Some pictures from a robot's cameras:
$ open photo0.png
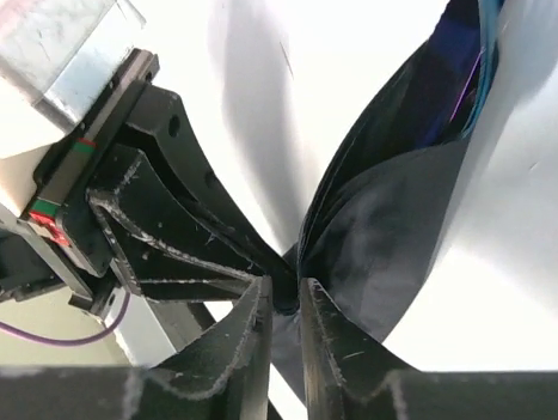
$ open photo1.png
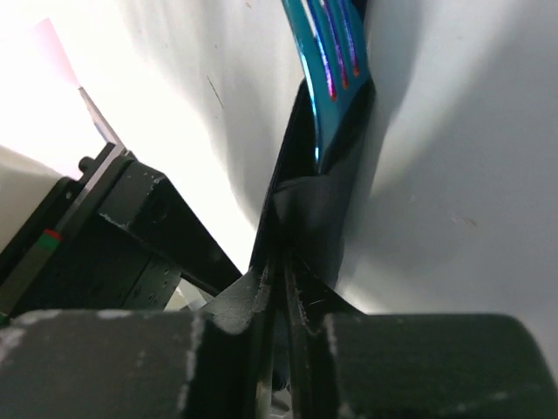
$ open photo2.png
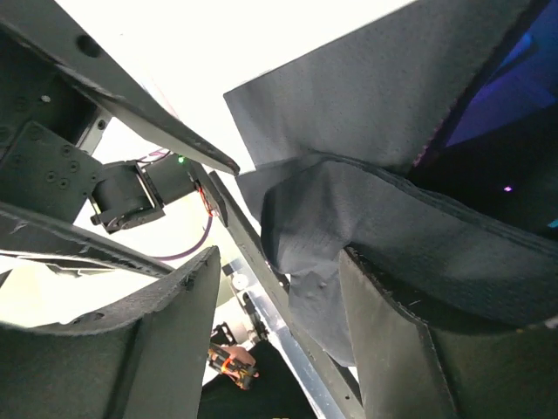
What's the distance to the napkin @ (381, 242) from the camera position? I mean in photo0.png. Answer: 163 mm
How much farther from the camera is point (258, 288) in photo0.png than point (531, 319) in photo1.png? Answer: 52 mm
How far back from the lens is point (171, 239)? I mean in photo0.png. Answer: 174 mm
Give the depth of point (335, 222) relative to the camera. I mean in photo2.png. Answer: 136 mm
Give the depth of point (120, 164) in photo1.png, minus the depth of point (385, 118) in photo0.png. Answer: -37 mm
